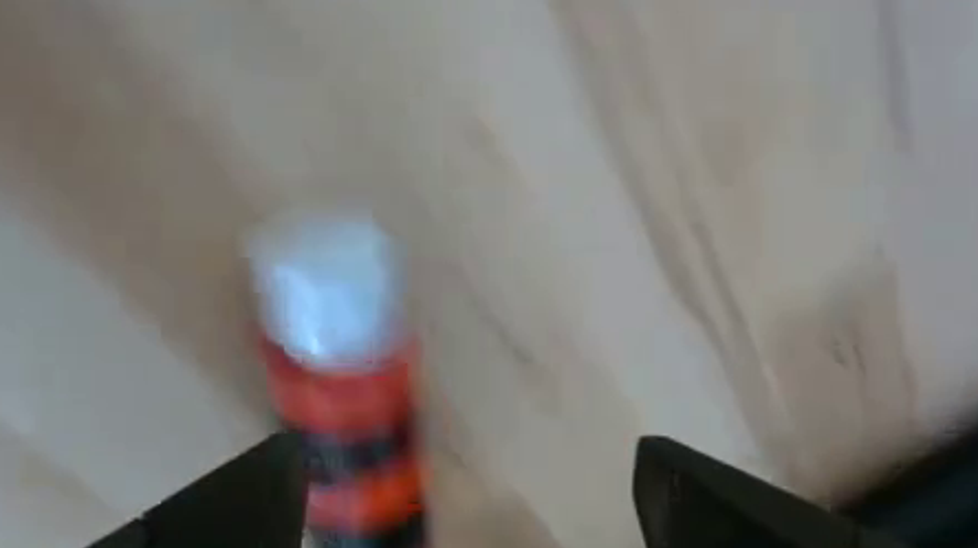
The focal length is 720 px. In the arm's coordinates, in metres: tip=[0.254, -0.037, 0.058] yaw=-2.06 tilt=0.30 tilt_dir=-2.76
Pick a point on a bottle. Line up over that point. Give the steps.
Bottle: pixel (342, 434)
Spot straight below the gripper: (389, 272)
Error right in the image ~ -0.015 m
Error up in the image ~ -0.029 m
Image right, in the arm's axes = (cos(yaw), sin(yaw)) = (cos(-2.06), sin(-2.06)) = (-0.470, -0.883)
Image up, in the arm's axes = (-sin(yaw), cos(yaw)) = (0.883, -0.470)
Move = error right * image right + error up * image up = -0.015 * (-0.470, -0.883) + (-0.029) * (0.883, -0.470) = (-0.019, 0.027) m
New position = tip + move = (0.254, -0.037) + (-0.019, 0.027) = (0.235, -0.010) m
Length of the move = sqrt((-0.019)**2 + 0.027**2) = 0.033 m
Lined up to begin with (within 0.02 m)? 0.033 >= 0.02, so no
